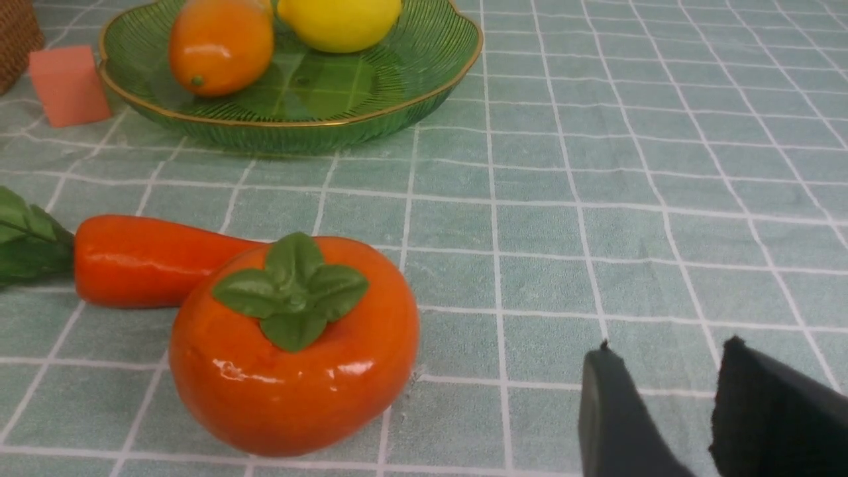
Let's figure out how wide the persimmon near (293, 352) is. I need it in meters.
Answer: About 0.089 meters
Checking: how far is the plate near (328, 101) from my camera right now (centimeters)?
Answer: About 41.6 centimeters
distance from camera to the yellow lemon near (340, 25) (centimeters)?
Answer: About 43.5 centimeters
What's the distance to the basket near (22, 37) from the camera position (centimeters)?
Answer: About 43.0 centimeters
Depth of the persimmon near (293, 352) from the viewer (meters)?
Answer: About 0.194 meters
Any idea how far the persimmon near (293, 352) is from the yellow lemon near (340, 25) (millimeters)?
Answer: About 311 millimeters
